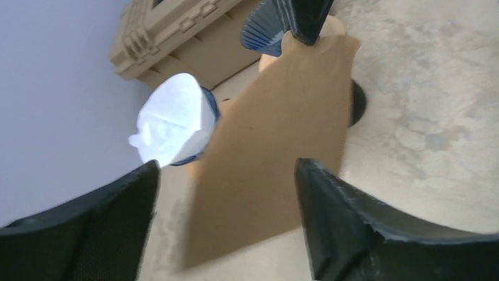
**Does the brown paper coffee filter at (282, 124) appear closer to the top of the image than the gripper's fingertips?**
Yes

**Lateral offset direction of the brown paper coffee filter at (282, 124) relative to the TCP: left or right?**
Right

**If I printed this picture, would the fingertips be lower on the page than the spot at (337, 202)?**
No

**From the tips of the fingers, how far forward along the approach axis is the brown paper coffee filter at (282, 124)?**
~2 cm

